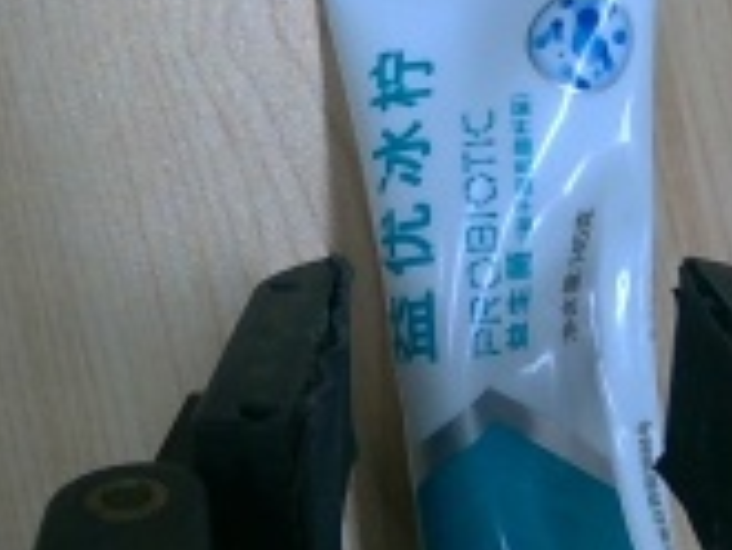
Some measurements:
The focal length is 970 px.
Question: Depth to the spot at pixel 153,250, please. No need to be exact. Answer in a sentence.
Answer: The distance between the lens and the spot at pixel 153,250 is 13 cm.

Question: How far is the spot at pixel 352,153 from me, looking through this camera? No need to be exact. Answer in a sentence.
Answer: The camera sees the spot at pixel 352,153 at a depth of 13 cm.

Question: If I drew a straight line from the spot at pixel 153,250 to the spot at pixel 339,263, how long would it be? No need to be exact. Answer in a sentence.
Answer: The direct distance between the spot at pixel 153,250 and the spot at pixel 339,263 works out to 3 cm.

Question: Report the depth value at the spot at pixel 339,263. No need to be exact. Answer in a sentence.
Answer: The spot at pixel 339,263 sits 12 cm from the camera.

